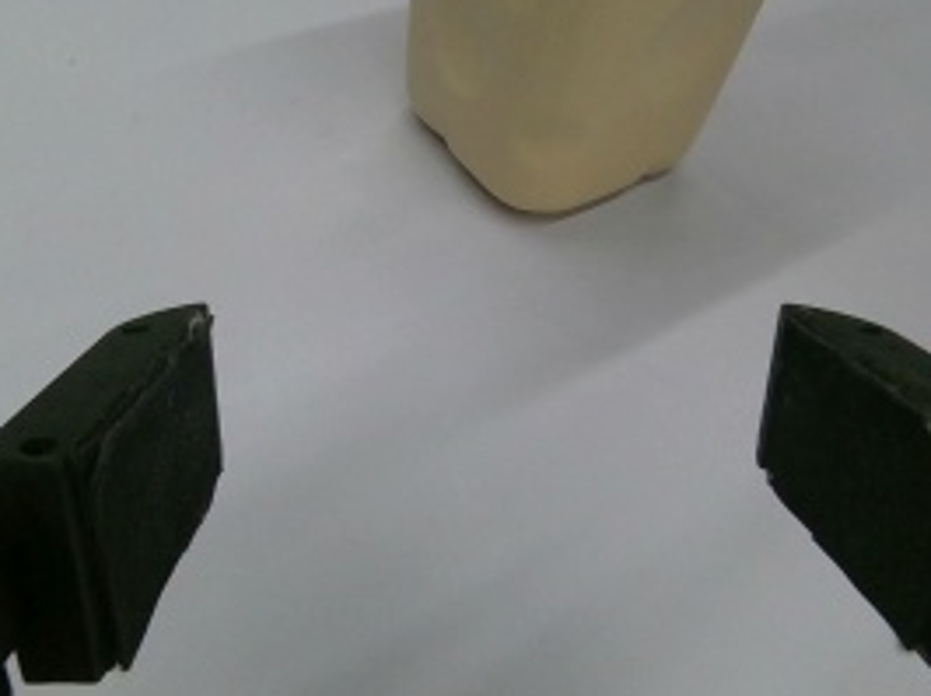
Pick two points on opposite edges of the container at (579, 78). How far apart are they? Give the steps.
Actual size ≈ 10.0 cm
Edge pixels: (407, 75), (726, 75)
Size in the image = 726 - 407 = 319 px
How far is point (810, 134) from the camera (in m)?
0.29
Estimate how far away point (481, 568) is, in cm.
17.9
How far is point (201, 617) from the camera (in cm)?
16.5
